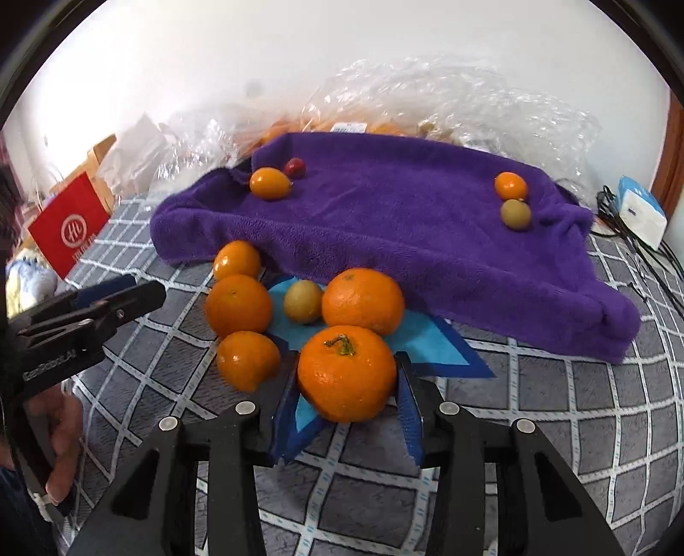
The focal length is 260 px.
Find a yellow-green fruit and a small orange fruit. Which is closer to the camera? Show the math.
Yellow-green fruit: pixel (305, 294), depth ≈ 14.0 cm
Small orange fruit: pixel (347, 367), depth ≈ 9.3 cm
Comparison: 9.3 < 14.0
Closer: small orange fruit
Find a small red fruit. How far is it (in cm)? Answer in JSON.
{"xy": [295, 168], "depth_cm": 25.8}
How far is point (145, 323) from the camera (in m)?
0.155
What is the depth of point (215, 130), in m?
0.306
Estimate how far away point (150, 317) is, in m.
0.160
